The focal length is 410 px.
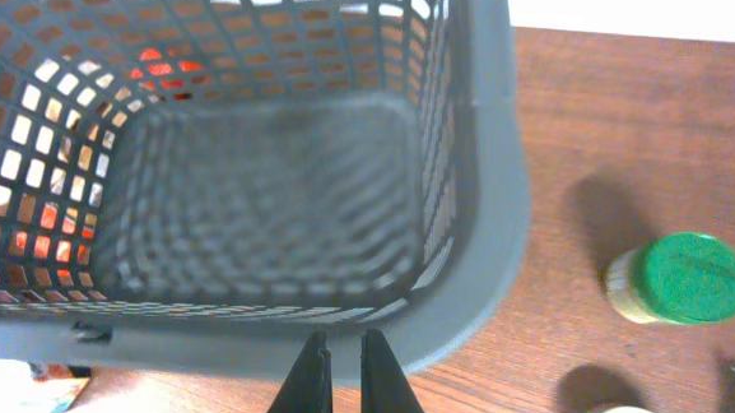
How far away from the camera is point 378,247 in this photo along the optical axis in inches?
16.14

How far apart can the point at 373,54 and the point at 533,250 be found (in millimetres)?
247

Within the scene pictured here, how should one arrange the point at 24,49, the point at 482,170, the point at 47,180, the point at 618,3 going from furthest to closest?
the point at 618,3
the point at 47,180
the point at 24,49
the point at 482,170

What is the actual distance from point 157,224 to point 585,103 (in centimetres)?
48.6

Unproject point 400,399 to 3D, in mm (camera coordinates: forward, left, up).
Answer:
(64, -5, -30)

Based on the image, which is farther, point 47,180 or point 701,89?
point 701,89

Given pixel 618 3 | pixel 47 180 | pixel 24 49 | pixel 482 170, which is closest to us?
pixel 482 170

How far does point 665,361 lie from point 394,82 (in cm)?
35.6

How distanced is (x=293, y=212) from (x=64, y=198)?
0.24 meters

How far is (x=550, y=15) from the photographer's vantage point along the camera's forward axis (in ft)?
1.55

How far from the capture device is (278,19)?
0.36 meters

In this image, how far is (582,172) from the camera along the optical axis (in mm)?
429

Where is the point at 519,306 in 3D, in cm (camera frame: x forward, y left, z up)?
(40.1, -14.4, -9.5)

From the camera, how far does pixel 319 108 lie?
1.515ft

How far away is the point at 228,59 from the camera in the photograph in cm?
40.7

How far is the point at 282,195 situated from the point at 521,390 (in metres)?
0.30

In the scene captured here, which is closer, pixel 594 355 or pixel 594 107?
pixel 594 355

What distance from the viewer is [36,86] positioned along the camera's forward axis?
0.38 meters

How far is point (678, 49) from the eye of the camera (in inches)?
17.83

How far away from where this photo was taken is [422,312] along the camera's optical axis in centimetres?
13.8

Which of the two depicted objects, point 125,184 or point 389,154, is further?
point 125,184

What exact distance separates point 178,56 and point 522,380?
45.4 cm

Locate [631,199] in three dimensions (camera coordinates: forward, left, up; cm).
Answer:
(41.5, -25.9, 0.7)
